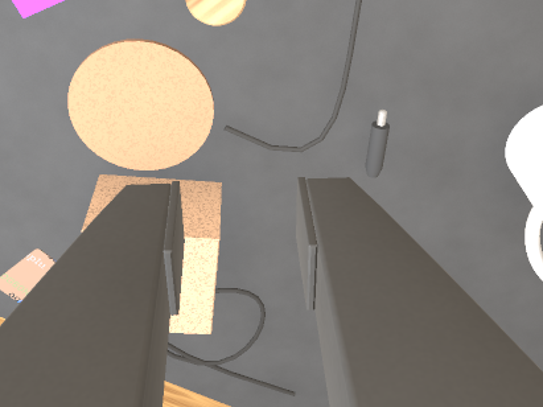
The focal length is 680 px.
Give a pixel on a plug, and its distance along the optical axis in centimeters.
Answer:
[377,146], 46.0 centimeters

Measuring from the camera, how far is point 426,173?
1.607 ft

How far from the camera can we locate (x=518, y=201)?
0.508 metres

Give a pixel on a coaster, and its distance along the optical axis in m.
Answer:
(140, 105), 0.444 m

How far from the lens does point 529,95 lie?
45.7 cm

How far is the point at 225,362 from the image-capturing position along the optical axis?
23.20 inches

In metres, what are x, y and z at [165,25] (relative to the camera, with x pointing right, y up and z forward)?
(-0.066, 0.111, 0.417)

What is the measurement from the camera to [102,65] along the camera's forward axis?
426mm

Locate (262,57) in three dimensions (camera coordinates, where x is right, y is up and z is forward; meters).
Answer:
(-0.006, 0.094, 0.432)

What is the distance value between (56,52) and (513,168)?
317 millimetres

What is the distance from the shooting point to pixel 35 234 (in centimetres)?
50.6

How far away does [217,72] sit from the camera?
1.432 feet

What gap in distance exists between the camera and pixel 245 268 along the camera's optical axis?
534 millimetres
